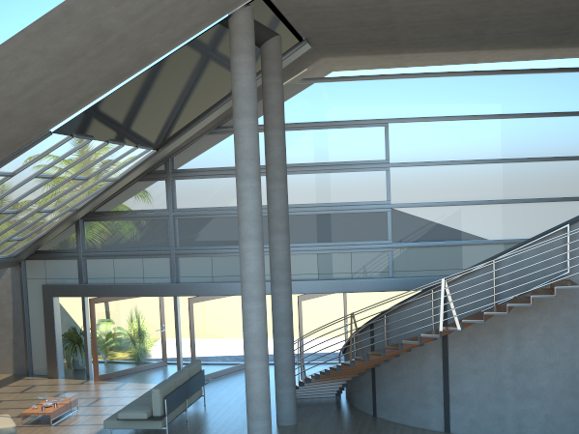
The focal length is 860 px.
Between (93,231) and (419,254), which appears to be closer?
(419,254)

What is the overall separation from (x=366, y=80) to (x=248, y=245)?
7309mm

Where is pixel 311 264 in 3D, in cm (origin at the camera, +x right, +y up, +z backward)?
(50, -106, -1921)

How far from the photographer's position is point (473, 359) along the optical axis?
14.0m

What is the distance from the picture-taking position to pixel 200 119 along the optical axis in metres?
17.8

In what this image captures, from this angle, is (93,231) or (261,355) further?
(93,231)

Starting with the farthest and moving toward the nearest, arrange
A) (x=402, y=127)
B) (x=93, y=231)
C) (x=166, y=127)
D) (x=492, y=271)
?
1. (x=93, y=231)
2. (x=402, y=127)
3. (x=166, y=127)
4. (x=492, y=271)

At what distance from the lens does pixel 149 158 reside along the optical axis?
60.6 feet

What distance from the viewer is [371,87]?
19.0 m

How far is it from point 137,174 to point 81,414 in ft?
17.7

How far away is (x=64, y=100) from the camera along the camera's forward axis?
12.5 m

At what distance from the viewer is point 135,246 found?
20155 mm

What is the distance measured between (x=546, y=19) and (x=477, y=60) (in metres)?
4.37

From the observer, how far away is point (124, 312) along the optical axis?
68.2 ft

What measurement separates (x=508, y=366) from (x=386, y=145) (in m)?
6.73

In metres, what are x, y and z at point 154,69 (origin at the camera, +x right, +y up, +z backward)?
(-2.05, 2.23, -13.27)

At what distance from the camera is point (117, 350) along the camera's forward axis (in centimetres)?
2058

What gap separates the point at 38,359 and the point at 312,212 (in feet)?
26.0

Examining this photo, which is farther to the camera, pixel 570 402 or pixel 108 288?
pixel 108 288

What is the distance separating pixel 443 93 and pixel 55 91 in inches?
376

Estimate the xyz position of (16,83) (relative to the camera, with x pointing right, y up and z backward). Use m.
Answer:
(-3.42, 1.66, -11.03)

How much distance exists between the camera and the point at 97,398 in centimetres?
1825

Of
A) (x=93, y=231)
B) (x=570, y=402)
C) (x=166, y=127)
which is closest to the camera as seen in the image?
(x=570, y=402)
